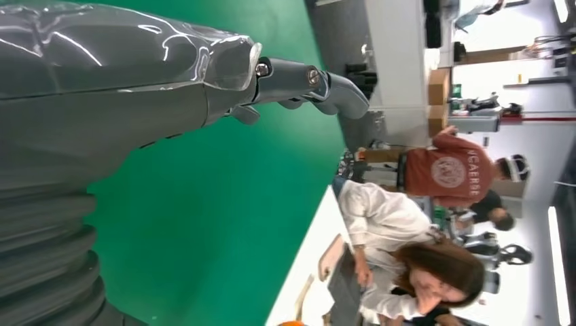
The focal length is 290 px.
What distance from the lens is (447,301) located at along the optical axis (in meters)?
1.029

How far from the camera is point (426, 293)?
1039mm

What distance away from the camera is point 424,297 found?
104.0 cm

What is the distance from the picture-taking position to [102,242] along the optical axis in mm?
313
